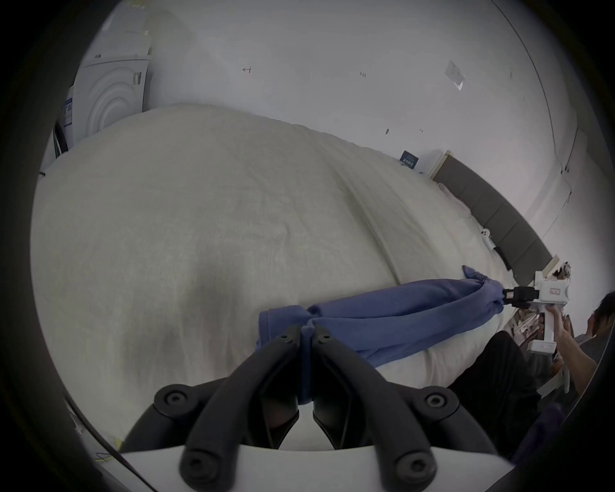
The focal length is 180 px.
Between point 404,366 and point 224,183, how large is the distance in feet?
1.118

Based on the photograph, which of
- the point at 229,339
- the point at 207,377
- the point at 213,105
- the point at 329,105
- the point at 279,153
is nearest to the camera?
the point at 207,377

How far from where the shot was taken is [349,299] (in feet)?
0.584

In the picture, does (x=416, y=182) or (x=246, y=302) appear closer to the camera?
(x=246, y=302)

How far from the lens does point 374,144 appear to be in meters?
1.104

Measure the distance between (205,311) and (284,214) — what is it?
0.161m

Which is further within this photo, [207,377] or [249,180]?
[249,180]

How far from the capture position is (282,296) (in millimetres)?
165

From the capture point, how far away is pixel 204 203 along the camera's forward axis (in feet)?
0.679

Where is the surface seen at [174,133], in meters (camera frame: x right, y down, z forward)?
(-0.344, -0.292, 0.325)

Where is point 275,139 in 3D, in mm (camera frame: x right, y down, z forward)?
(-95, -317, 473)

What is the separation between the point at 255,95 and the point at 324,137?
512 mm

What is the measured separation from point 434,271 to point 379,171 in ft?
1.526

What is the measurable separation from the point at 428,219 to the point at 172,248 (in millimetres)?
604

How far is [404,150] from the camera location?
1.155 m

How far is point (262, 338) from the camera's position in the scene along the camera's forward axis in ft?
0.416

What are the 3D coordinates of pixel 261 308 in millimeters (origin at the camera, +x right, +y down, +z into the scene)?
(-40, 54, 150)

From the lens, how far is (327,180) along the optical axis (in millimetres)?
374

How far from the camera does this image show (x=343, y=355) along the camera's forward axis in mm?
71

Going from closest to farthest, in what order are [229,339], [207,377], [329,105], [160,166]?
1. [207,377]
2. [229,339]
3. [160,166]
4. [329,105]

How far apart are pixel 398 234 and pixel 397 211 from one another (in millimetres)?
107

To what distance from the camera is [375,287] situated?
0.215 m
